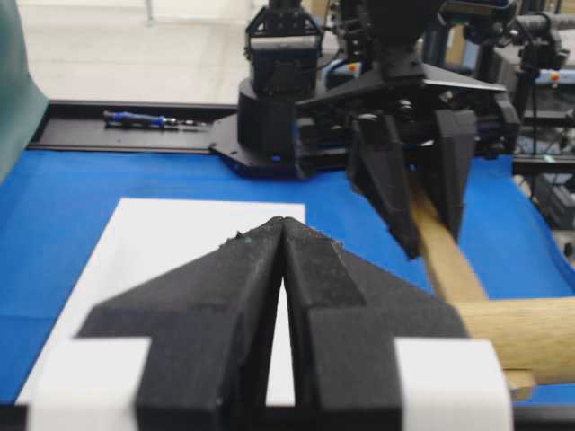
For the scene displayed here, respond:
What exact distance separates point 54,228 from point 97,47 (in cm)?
302.1

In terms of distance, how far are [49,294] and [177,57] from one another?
331.9 centimetres

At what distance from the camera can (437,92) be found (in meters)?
0.382

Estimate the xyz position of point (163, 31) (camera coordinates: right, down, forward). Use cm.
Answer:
(-74.6, -116.2, 368.0)

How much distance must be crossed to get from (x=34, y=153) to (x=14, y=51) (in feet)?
0.486

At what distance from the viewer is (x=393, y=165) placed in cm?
34.1

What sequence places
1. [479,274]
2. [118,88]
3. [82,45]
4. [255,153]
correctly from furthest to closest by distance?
[82,45] → [118,88] → [255,153] → [479,274]

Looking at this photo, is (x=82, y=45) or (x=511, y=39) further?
(x=82, y=45)

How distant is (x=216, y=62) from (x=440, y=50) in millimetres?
1615

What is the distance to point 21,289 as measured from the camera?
1.796 feet

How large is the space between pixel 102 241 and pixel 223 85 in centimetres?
236.8

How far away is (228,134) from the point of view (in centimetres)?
83.1

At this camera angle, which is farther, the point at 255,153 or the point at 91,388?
the point at 255,153

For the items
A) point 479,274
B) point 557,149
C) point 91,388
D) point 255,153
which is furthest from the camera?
point 557,149

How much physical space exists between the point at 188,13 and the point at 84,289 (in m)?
4.120

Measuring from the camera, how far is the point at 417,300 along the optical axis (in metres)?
0.104

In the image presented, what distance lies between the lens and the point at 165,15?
12.967ft

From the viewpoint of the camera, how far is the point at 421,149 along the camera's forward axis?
0.380 metres

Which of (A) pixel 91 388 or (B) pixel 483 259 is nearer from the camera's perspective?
(A) pixel 91 388

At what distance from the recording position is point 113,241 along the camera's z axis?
2.024ft

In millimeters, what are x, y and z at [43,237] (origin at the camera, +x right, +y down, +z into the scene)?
(-257, 28, 623)

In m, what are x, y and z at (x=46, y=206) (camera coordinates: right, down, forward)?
(-0.276, -0.007, 0.677)

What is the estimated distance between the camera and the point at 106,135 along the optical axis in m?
0.861
